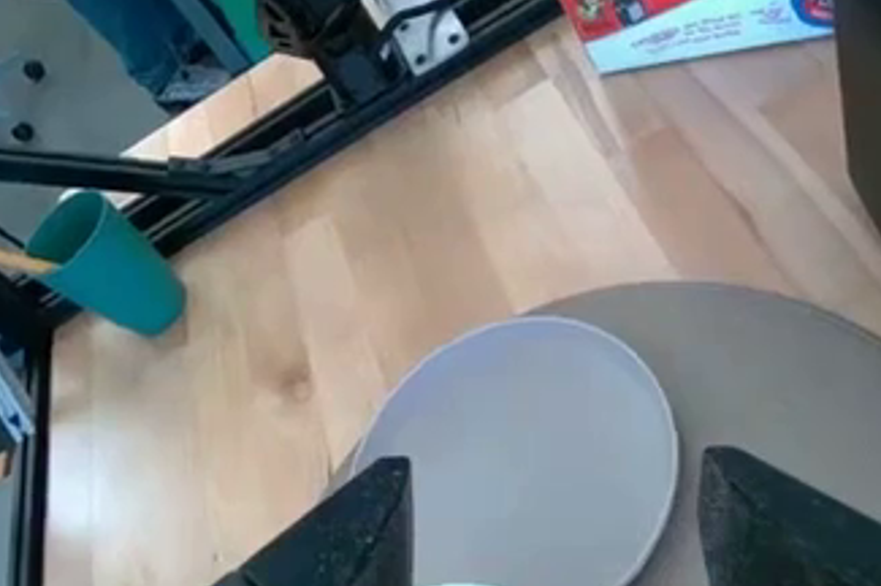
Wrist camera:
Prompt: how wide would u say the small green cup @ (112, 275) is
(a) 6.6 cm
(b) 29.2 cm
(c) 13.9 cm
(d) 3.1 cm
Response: (a)

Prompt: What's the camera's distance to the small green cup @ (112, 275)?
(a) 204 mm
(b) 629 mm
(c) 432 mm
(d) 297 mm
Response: (b)

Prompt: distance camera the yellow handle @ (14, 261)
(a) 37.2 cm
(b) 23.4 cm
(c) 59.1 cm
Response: (c)

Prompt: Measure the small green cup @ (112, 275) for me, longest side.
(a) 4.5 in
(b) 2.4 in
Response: (a)

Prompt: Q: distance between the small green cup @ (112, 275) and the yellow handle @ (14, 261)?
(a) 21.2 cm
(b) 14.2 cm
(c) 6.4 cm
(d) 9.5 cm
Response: (c)

